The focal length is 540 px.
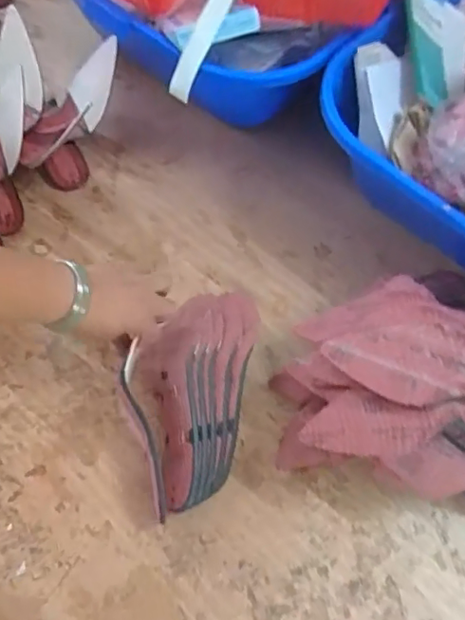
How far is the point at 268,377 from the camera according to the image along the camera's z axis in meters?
0.66

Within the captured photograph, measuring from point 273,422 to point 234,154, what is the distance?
42.1 centimetres

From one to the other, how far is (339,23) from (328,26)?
0.049 ft

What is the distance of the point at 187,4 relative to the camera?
728 mm

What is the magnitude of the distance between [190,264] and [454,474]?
408mm

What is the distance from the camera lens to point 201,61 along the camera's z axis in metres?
0.66

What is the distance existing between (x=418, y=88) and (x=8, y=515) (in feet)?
2.31

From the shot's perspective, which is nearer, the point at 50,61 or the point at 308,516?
the point at 308,516

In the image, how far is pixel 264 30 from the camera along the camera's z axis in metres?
0.73

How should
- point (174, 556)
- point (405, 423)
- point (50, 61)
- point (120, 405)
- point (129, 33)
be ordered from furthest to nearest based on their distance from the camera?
point (50, 61), point (129, 33), point (120, 405), point (174, 556), point (405, 423)

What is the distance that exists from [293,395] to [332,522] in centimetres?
14.5

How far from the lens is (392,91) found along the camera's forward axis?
0.68m

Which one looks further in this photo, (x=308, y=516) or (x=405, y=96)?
(x=405, y=96)

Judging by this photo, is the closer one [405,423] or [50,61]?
[405,423]

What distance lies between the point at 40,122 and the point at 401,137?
50.0 cm

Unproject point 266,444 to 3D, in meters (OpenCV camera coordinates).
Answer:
(0.039, 0.157, 0.618)

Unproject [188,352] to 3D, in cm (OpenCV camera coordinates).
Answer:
(-4.8, 4.7, 58.8)

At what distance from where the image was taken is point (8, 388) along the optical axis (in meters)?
0.63

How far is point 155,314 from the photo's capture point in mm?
584

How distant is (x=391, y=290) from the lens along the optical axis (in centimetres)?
61.1

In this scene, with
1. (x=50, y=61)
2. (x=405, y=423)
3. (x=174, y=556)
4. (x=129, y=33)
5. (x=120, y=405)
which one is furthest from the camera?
(x=50, y=61)

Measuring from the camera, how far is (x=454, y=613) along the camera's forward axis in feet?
1.78

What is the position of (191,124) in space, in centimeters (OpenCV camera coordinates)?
(-6.4, -28.6, 85.1)
